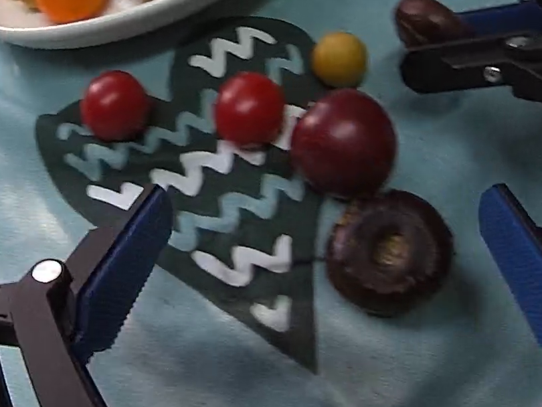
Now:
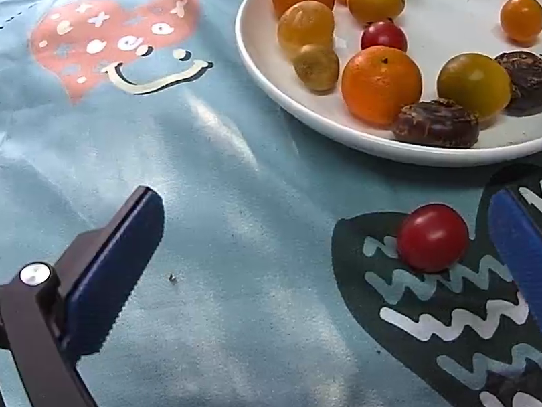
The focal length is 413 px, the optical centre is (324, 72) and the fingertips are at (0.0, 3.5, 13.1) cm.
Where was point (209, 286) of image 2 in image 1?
out of view
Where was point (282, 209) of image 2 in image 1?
[2, 124]
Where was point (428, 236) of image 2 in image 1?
[101, 102]
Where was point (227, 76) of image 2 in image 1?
out of view
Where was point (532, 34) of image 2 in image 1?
out of view
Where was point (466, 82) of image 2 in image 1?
out of view
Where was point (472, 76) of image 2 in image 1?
out of view
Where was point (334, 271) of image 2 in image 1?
[44, 163]
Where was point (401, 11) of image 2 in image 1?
out of view
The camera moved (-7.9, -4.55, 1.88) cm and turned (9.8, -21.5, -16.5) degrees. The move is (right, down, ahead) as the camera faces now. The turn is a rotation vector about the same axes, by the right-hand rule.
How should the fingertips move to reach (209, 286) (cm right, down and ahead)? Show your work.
Match in image 1: out of view, so can't triangulate
Estimated depth: about 15.8 cm
Right of the camera: about -5.0 cm
Down from the camera: about 9.4 cm
Offset = (right, down, depth) - fingertips = (-5.0, 9.4, 15.8) - (0.0, 3.5, 13.1) = (-5.0, 5.9, 2.7) cm
Between the fingers? no
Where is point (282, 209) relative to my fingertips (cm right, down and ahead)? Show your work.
Match in image 1: (2, 124)
Lens distortion: too large to triangulate
Estimated depth: about 18.8 cm
Right of the camera: about -2.0 cm
Down from the camera: about 6.5 cm
Offset = (right, down, depth) - fingertips = (-2.0, 6.5, 18.8) - (0.0, 3.5, 13.1) = (-2.0, 3.0, 5.7) cm
Between the fingers? no
